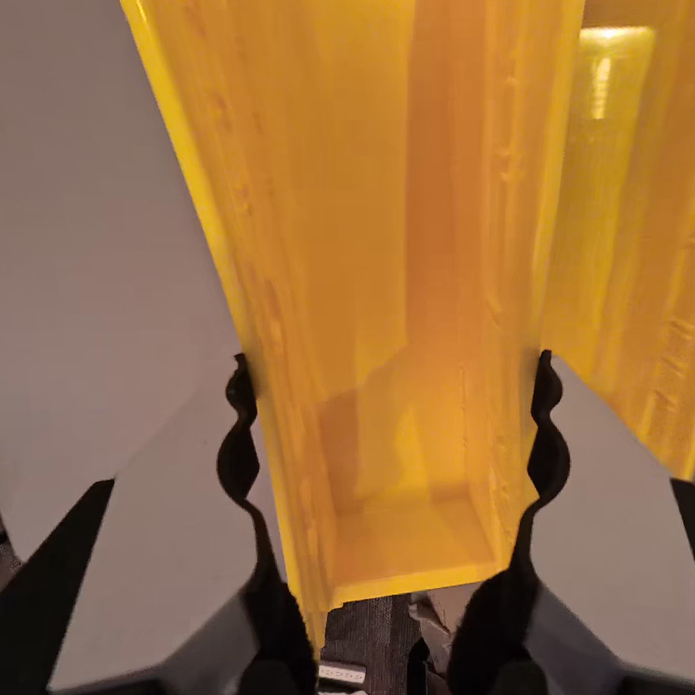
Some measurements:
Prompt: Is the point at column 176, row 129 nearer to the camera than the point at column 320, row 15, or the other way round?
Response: Should be the point at column 176, row 129.

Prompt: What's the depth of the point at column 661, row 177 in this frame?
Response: That's 12.1 in.

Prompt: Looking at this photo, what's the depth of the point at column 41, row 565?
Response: Looks like 2.9 in.

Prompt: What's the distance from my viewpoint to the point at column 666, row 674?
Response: About 2.0 in.

